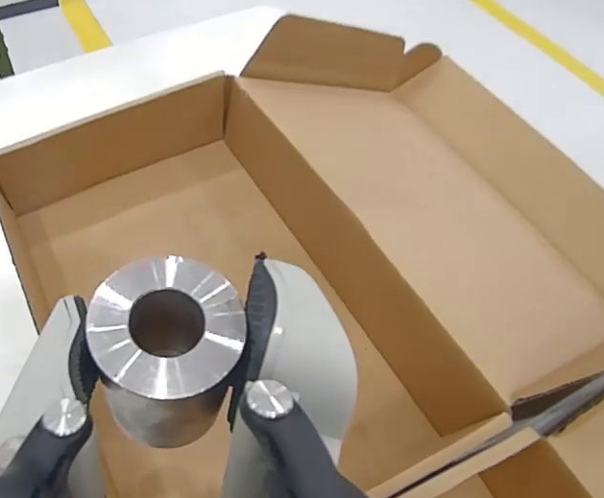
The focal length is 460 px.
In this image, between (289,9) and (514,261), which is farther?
(289,9)

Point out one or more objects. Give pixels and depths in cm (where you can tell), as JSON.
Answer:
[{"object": "cardboard box", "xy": [121, 215], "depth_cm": 36.8}, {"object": "metal bushing", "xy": [166, 348]}]

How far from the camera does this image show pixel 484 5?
191.4 cm

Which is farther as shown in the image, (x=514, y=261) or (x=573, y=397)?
(x=514, y=261)

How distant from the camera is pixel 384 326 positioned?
1.051 feet

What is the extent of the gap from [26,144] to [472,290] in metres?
0.325

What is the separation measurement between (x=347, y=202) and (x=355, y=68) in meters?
0.198

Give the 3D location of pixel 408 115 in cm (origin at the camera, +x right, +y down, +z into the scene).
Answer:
(9.9, -12.8, 49.7)

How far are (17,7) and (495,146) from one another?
186.7 centimetres

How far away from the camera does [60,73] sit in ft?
1.526

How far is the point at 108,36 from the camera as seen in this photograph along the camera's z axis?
5.130 ft

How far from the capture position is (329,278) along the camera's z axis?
14.04 inches

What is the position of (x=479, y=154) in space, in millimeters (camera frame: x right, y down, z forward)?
(157, -85, 475)

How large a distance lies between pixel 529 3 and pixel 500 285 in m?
1.990

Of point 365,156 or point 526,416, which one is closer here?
point 526,416

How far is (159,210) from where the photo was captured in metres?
0.376

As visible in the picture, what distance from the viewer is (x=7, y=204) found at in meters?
0.321

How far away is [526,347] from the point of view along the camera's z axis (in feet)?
0.978
